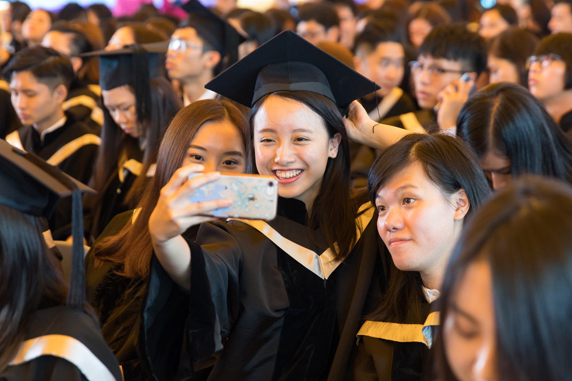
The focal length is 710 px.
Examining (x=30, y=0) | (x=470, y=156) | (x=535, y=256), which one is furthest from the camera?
(x=30, y=0)

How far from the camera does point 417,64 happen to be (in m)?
4.50

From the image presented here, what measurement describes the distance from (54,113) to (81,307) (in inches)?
117

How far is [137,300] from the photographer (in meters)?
2.45

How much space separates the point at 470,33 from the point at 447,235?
297 centimetres

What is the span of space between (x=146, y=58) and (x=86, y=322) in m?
2.39

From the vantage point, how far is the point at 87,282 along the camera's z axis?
8.17 feet

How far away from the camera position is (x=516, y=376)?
3.39 ft

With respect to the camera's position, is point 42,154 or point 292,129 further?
point 42,154

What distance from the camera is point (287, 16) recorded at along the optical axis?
769 cm

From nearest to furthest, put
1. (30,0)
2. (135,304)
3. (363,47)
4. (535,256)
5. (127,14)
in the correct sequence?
1. (535,256)
2. (135,304)
3. (363,47)
4. (127,14)
5. (30,0)

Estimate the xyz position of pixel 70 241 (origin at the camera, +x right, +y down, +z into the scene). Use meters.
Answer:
(-1.11, 0.26, 3.69)

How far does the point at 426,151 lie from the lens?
1961mm

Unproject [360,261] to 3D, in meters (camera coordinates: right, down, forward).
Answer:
(0.22, 0.21, 2.16)

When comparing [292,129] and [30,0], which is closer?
[292,129]

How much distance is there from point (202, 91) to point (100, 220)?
1328 mm

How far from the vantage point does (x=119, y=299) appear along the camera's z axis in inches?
98.8

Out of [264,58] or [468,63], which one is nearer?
[264,58]

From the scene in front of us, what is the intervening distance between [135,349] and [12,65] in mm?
2499

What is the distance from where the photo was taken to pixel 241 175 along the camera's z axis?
164cm

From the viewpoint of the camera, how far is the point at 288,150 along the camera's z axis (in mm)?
2083

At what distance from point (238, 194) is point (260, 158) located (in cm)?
50

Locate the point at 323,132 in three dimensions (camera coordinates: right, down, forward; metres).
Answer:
(0.12, -0.18, 2.17)
